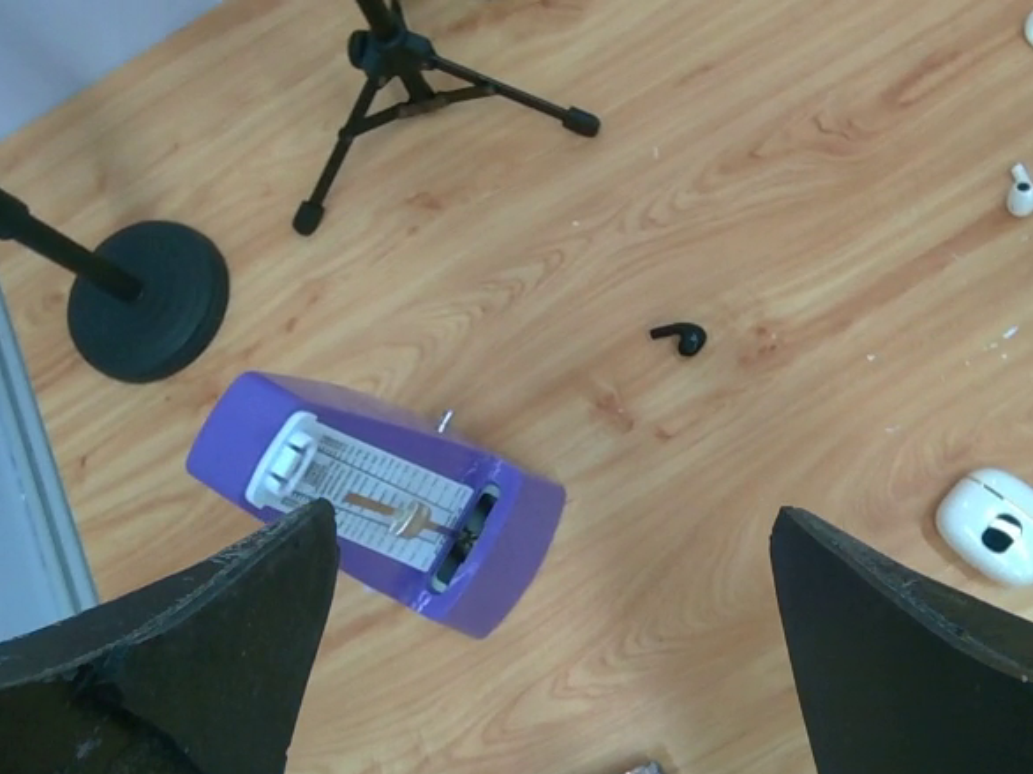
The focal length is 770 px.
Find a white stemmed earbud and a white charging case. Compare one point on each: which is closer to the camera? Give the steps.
White stemmed earbud: pixel (1021, 203), depth ≈ 39.8 cm
White charging case: pixel (1005, 529), depth ≈ 34.8 cm
Comparison: 34.8 < 39.8
Closer to the camera: white charging case
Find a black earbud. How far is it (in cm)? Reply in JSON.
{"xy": [693, 335], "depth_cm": 41.4}
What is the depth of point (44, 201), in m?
0.540
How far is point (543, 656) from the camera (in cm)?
39.8
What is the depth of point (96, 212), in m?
0.529
